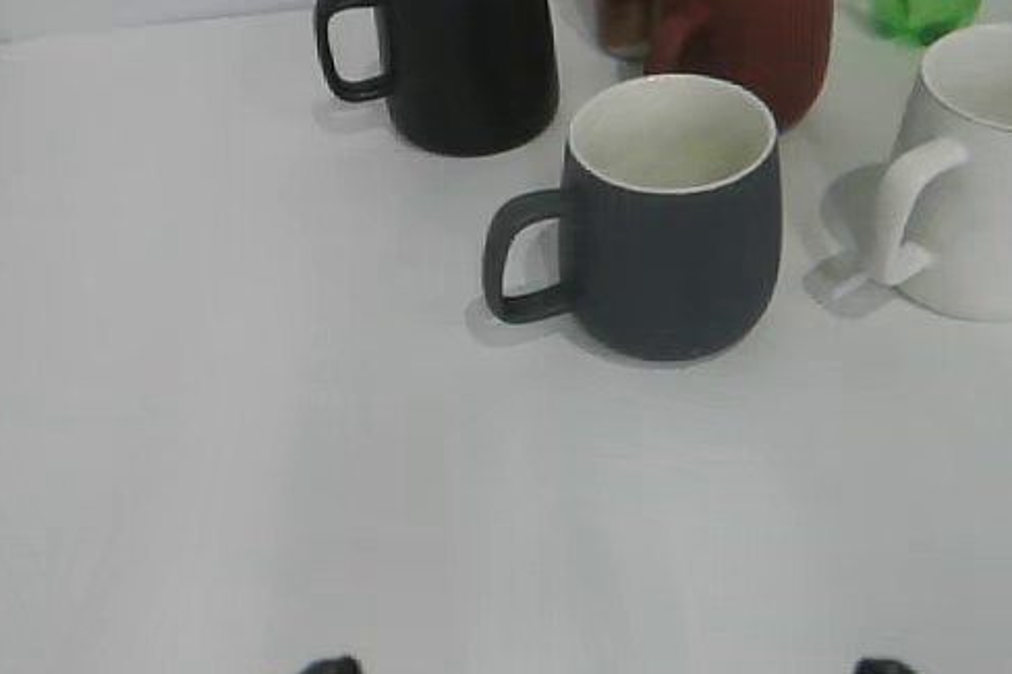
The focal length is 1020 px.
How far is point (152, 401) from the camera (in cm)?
40.8
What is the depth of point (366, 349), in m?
0.423
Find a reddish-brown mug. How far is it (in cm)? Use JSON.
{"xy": [757, 42], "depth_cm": 47.2}
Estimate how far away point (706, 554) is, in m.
0.347
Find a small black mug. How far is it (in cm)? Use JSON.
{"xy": [467, 79], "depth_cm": 48.8}
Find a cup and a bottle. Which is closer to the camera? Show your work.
Cup: pixel (666, 208), depth ≈ 35.3 cm
Bottle: pixel (621, 27), depth ≈ 56.7 cm
Comparison: 35.3 < 56.7
Closer to the camera: cup
